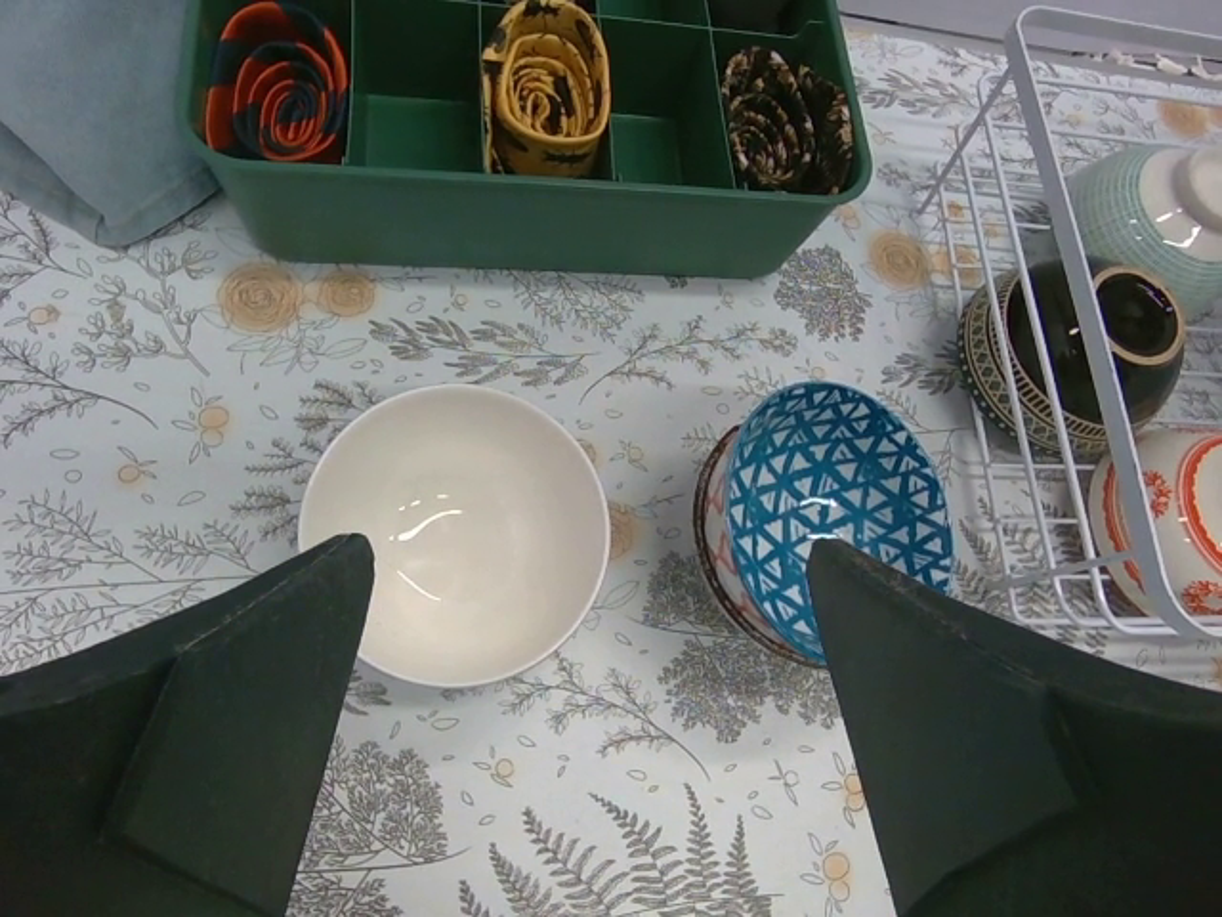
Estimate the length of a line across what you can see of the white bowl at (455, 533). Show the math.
True span ≈ 11.7 cm
Edge pixels: (384, 399), (535, 663)
Span in pixels = √((535 − 384)² + (663 − 399)²) = 304 px
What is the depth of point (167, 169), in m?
0.35
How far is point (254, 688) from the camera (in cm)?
10.1
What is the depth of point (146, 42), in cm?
34.0
